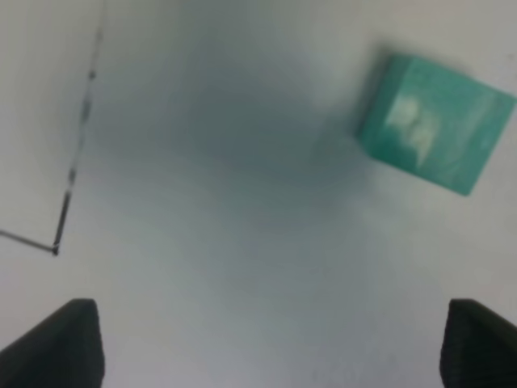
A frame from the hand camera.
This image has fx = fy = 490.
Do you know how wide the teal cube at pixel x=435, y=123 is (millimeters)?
49 mm.

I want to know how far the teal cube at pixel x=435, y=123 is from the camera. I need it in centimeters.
18 cm.

